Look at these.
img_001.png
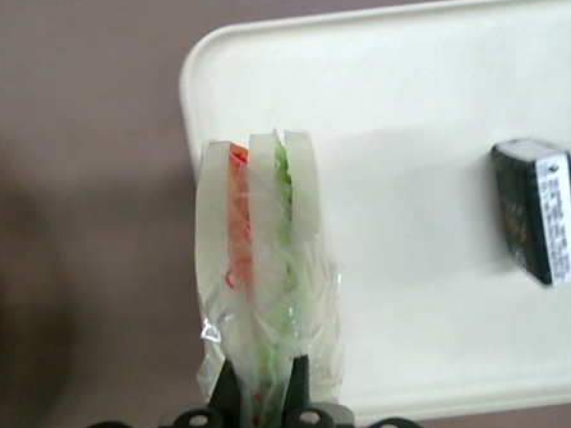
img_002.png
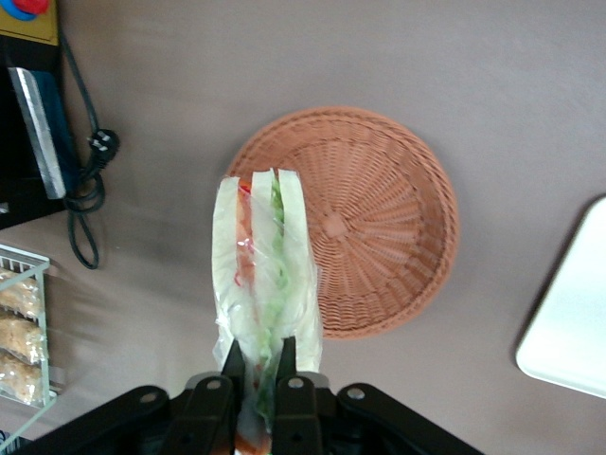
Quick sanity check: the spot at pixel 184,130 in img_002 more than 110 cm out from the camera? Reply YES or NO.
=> NO
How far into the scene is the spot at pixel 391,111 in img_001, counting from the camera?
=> 29.2 cm
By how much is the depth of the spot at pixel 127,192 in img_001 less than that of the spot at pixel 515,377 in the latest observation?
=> 20.2 cm
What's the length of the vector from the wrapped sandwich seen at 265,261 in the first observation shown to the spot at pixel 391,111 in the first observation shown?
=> 16.6 cm
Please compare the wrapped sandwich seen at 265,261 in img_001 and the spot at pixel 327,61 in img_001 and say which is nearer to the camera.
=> the wrapped sandwich seen at 265,261 in img_001
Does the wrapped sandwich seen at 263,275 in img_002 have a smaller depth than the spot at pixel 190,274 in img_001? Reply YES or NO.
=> YES
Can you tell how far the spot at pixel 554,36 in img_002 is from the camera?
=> 38.6 cm
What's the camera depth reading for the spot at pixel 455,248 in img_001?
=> 31.3 cm
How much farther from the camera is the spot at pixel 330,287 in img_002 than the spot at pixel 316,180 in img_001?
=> 33.2 cm
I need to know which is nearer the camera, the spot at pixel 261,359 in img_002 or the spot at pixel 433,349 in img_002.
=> the spot at pixel 261,359 in img_002
